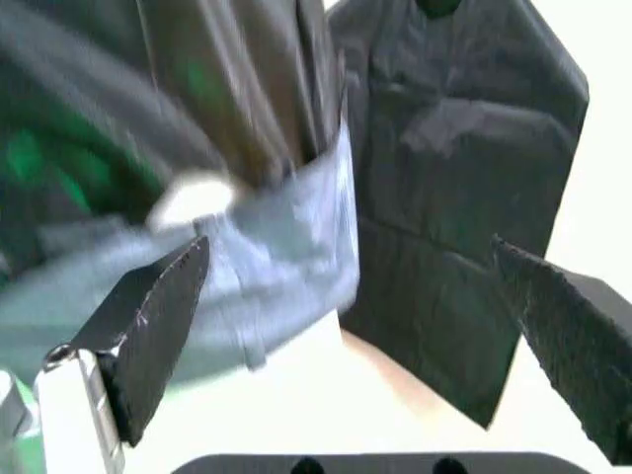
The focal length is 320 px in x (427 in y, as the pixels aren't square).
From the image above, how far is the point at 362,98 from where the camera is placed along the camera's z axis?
376 millimetres

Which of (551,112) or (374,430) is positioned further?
(374,430)

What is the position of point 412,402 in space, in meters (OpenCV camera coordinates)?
(0.125, 0.151, 0.395)

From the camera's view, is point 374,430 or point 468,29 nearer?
point 468,29

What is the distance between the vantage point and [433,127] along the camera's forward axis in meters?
0.346

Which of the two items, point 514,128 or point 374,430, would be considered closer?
point 514,128

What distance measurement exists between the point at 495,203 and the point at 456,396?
0.155 metres

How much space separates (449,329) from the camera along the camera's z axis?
13.35 inches

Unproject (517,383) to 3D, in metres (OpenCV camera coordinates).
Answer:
(0.229, 0.119, 0.352)

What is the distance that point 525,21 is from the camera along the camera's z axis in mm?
296

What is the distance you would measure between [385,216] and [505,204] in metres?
0.120

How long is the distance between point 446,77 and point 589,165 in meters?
0.152

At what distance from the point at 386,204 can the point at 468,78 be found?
0.419 feet

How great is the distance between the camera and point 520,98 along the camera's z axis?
0.300 meters

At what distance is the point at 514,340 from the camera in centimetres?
30.9

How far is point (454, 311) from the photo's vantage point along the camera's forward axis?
0.335 metres

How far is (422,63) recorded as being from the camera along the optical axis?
1.143 feet

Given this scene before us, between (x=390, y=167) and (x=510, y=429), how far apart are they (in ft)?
0.850

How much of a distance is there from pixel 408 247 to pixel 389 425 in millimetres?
180

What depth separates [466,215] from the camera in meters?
0.328

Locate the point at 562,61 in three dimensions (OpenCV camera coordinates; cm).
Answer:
(22.6, -12.1, 28.4)
